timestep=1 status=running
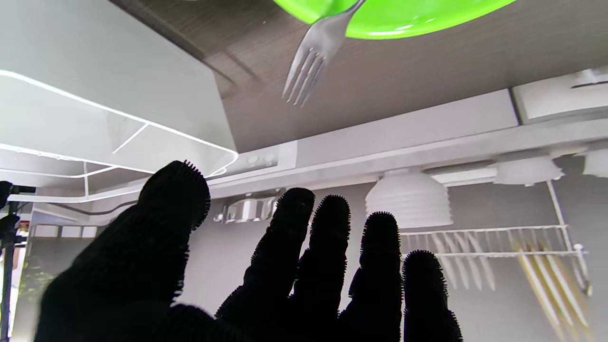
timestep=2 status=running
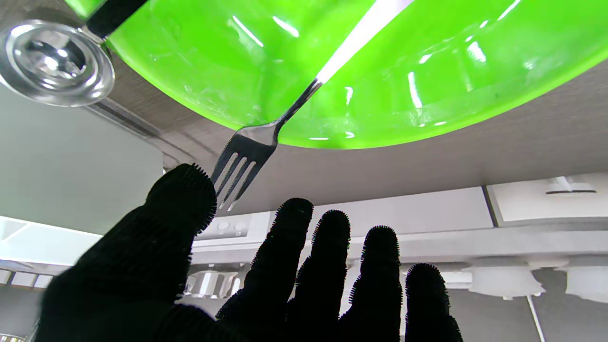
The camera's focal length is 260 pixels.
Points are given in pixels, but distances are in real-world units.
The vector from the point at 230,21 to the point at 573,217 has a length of 0.379 m.
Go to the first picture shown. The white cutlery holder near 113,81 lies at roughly 0.139 m from the camera.
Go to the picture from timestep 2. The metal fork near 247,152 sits 0.143 m from the camera.
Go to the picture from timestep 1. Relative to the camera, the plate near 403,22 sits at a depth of 0.155 m.
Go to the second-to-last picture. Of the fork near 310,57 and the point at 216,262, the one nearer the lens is the fork near 310,57.
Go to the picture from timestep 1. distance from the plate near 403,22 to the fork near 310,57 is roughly 0.059 m
